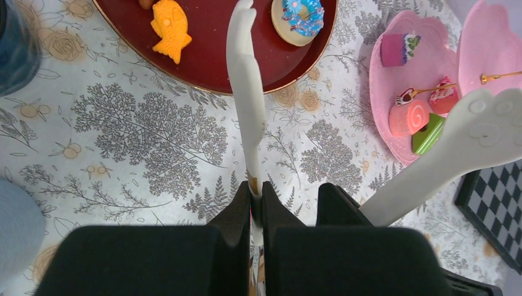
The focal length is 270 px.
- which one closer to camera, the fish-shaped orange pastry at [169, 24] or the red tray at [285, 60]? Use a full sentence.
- Comparing the fish-shaped orange pastry at [169, 24] with the red tray at [285, 60], the nearer to the camera is the fish-shaped orange pastry.
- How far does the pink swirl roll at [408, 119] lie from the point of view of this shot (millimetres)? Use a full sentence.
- The range from the camera to the pink swirl roll at [408, 119] is 404 mm.
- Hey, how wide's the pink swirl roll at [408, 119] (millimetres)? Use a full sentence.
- For the pink swirl roll at [408, 119], the width is 46 mm.
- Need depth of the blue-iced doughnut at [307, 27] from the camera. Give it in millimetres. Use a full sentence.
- The z-distance from the camera to the blue-iced doughnut at [307, 27] is 321 mm.
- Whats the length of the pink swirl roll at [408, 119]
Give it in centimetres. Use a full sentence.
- The span of the pink swirl roll at [408, 119] along its longest direction is 6.6 cm.
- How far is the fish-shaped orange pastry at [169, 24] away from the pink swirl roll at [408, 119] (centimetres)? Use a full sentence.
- A string stretched from the fish-shaped orange pastry at [169, 24] to the pink swirl roll at [408, 119] would measure 35.6 cm.
